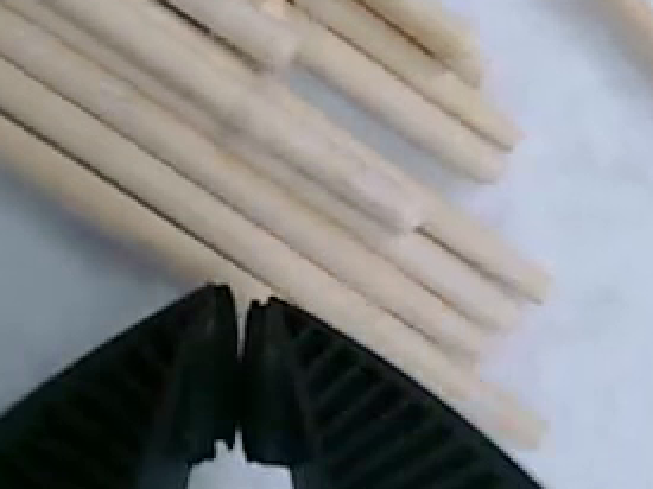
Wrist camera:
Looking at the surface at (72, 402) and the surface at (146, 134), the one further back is the surface at (146, 134).
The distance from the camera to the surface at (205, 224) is 14 cm.
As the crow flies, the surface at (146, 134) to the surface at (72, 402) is 4 cm.
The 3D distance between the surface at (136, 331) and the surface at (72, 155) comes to 3 cm.
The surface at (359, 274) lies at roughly 14 cm from the camera.
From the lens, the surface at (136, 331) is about 12 cm away.
